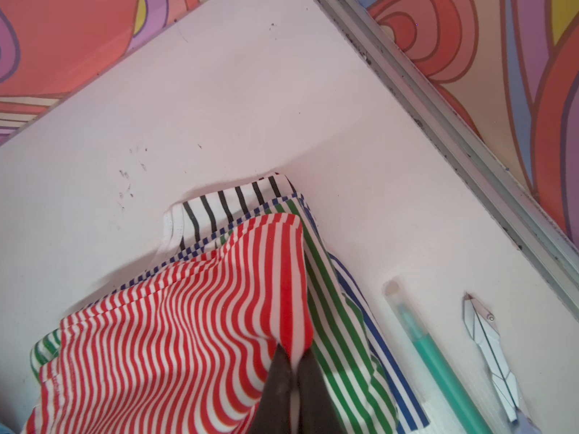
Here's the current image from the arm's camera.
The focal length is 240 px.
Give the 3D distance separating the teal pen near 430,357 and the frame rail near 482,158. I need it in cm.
around 18.2 centimetres
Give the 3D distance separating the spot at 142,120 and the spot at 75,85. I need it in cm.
around 14.2 centimetres
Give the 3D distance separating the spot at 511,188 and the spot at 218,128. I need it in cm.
around 30.7 centimetres
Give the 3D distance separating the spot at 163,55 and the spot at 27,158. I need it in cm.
around 22.5 centimetres
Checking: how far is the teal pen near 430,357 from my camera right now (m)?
around 0.186 metres
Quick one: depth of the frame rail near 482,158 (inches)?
around 9.3 inches
